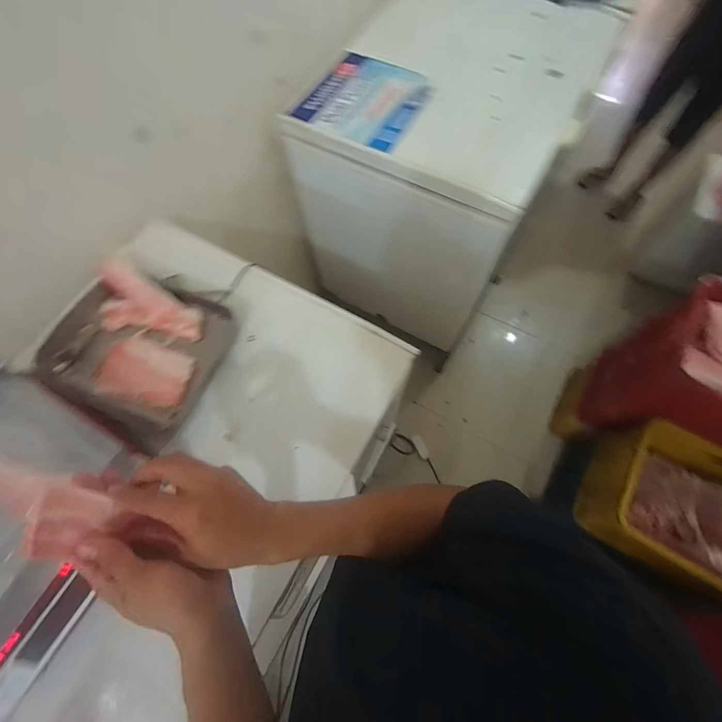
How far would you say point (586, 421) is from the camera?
4.458ft

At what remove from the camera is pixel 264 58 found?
89.2cm

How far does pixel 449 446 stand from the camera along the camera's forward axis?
1.553 m

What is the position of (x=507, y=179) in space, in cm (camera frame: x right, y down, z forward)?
(37.9, -46.7, 88.8)

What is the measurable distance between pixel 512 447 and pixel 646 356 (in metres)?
0.614

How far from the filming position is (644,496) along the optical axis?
104.3cm

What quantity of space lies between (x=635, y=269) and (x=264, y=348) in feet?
6.607

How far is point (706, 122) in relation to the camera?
1497 millimetres

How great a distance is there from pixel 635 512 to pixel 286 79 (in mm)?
1624

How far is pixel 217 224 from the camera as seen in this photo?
1089 millimetres

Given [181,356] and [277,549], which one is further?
[181,356]

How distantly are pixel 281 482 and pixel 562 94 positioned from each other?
1.117 meters

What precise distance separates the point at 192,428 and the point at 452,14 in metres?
1.336

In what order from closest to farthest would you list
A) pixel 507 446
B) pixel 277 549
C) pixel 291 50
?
1. pixel 277 549
2. pixel 291 50
3. pixel 507 446

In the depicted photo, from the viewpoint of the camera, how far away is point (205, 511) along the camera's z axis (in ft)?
0.990

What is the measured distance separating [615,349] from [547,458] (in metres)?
0.513

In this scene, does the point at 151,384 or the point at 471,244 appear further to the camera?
the point at 471,244

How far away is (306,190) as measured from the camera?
48.00 inches

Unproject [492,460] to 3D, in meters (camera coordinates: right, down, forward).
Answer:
(0.582, 0.441, 1.519)

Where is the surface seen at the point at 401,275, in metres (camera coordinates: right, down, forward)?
(0.178, -0.379, 1.529)

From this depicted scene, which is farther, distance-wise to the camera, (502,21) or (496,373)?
(496,373)

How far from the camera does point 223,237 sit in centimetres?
113.0

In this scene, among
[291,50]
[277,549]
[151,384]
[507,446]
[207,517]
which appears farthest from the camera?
[507,446]
